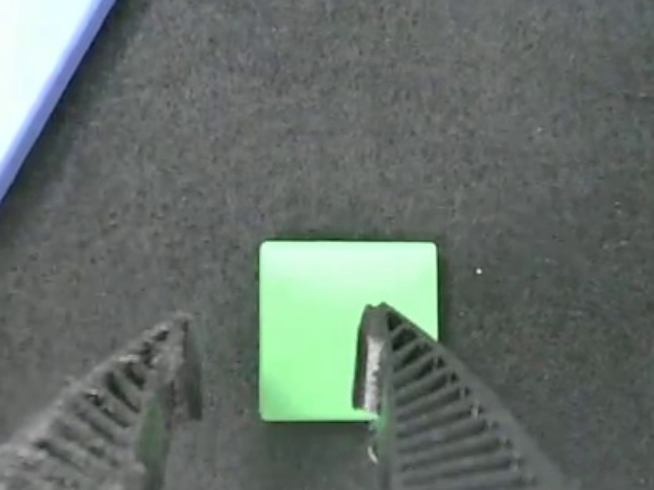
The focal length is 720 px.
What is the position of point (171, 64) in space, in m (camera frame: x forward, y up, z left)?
(0.153, 0.039, 0.033)

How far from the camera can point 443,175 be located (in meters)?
0.157

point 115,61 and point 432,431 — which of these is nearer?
point 432,431

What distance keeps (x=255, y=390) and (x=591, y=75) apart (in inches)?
3.87

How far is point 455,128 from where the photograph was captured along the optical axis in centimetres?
15.8

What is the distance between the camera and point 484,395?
0.357 ft

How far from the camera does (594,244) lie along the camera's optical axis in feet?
0.522

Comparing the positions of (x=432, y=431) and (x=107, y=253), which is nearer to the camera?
(x=432, y=431)

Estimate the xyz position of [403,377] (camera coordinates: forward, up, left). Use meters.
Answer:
(0.112, -0.020, -0.012)

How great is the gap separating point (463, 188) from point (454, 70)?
26 millimetres

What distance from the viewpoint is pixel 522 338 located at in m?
0.156

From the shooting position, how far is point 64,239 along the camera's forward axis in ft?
0.484

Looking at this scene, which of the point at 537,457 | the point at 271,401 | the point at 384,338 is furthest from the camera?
the point at 271,401

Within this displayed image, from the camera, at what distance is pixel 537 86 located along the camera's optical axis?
6.32 inches

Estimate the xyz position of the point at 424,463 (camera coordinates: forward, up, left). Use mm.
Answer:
(96, -29, -13)

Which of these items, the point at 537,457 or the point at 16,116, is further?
the point at 16,116

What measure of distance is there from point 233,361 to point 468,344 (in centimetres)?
4.9

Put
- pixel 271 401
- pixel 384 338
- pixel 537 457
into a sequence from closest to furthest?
pixel 537 457 → pixel 384 338 → pixel 271 401

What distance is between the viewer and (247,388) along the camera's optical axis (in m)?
0.149

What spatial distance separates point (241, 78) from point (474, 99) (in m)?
0.050

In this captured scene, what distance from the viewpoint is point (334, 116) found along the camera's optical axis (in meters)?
0.156

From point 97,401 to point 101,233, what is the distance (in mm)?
56

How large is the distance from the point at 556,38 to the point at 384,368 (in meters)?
0.088
